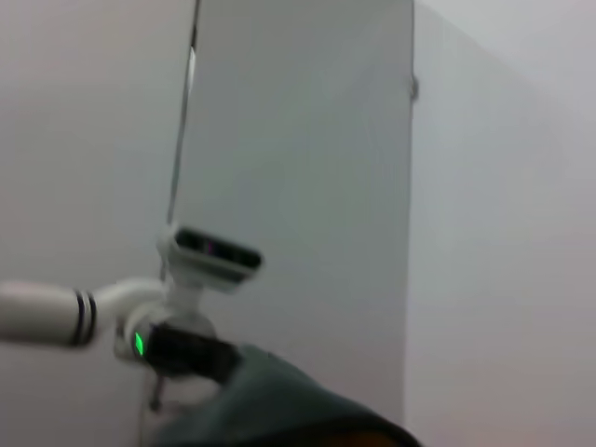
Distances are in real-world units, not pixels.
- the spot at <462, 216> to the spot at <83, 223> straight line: 53.1 cm
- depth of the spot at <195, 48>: 85.7 cm
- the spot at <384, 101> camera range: 98.6 cm
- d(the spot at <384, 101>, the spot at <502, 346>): 46.7 cm
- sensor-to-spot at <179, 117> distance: 82.4 cm
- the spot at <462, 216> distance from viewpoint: 83.6 cm
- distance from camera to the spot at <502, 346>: 73.3 cm
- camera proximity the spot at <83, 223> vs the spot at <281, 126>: the spot at <83, 223>
